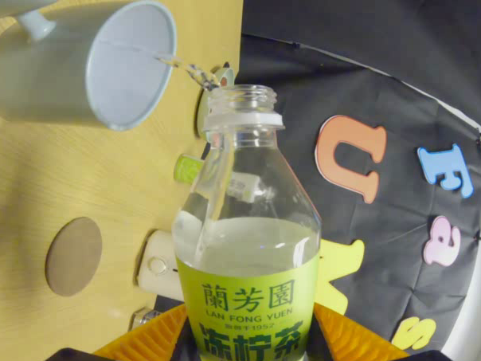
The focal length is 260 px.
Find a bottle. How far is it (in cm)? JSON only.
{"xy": [245, 228], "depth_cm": 9.2}
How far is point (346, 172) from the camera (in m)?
0.795
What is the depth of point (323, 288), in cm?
76.0
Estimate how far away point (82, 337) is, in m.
0.251
